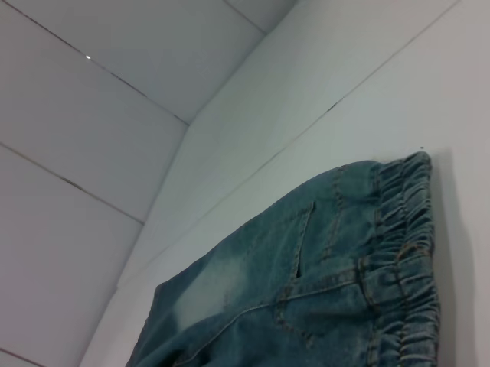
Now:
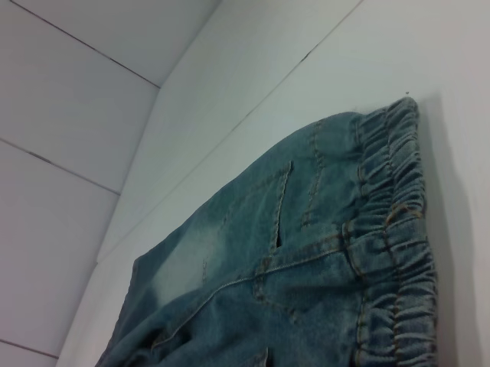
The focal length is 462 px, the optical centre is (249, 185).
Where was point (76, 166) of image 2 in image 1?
[106, 194]
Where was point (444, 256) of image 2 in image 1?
[448, 292]
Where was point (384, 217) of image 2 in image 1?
[396, 254]
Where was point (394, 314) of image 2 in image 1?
[401, 339]
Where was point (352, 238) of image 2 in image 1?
[367, 272]
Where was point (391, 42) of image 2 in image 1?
[410, 101]
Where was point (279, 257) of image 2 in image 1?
[300, 286]
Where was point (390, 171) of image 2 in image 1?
[404, 215]
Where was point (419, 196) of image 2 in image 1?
[427, 238]
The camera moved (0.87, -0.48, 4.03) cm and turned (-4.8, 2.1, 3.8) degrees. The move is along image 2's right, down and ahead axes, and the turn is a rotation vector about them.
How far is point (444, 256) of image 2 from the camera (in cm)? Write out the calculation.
Match in image 1: (448, 292)
Lens distortion: small
Corrected for the turn = (448, 292) rotated by (4.8, -2.1, -3.8) degrees = (431, 238)
Parallax in y = 238 - 256 = -18 px
Pixels from centre = 238 - 185 = 53 px
Depth = (focal length * move down - pixels from centre * move ahead) / parallax = (462 * (-0.48) - 53 * 4.03) / (-18) = (-221.76 - 213.59) / (-18) = -435.35 / (-18) = 24.2 cm
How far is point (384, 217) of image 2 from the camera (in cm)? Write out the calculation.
Match in image 1: (396, 254)
Lens distortion: small
Corrected for the turn = (396, 254) rotated by (4.8, -2.1, -3.8) degrees = (379, 205)
Parallax in y = 205 - 217 = -12 px
Pixels from centre = 205 - 185 = 20 px
Depth = (focal length * move down - pixels from centre * move ahead) / parallax = (462 * (-0.48) - 20 * 4.03) / (-12) = (-221.76 - 80.6) / (-12) = -302.36 / (-12) = 25.2 cm
